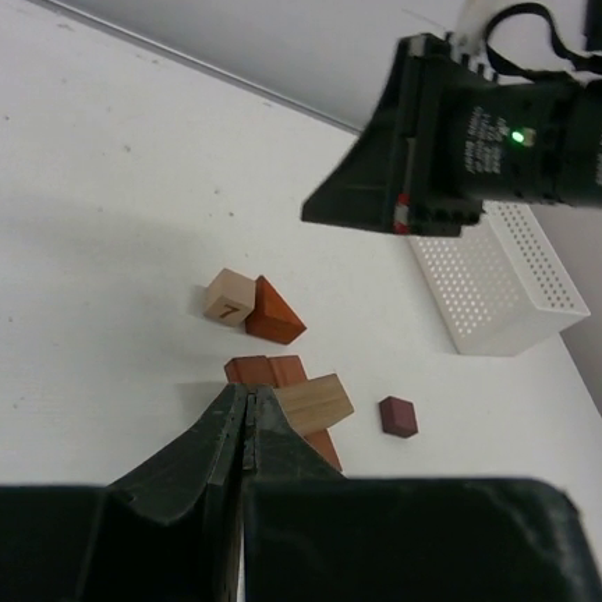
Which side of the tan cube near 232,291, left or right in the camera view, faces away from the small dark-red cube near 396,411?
left

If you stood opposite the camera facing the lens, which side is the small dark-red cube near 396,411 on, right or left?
left

